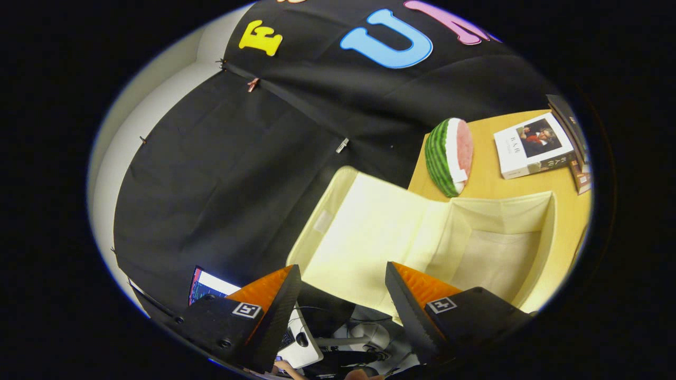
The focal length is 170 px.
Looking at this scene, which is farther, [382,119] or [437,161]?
[382,119]

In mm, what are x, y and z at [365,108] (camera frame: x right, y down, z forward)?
(104, -487, 736)

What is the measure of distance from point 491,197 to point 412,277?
0.400 m

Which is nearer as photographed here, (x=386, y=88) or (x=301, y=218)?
(x=386, y=88)

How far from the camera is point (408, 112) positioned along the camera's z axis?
2.153 ft

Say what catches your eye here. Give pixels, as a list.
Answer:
- pale wall (153, 95)

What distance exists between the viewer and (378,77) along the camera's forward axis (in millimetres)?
539

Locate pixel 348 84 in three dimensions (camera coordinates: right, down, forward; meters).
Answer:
(0.021, -0.580, 0.627)

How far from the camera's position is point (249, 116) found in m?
0.736

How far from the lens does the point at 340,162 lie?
93.8 cm

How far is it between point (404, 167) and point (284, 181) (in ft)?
2.184

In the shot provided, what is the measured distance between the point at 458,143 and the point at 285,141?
2.527 feet

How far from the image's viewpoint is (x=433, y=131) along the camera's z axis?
482 mm

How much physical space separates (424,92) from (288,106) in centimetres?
70.5

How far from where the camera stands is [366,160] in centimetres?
98.2

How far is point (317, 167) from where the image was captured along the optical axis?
888 mm

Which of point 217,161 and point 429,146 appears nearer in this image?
point 429,146

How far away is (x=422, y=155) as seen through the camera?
0.696m
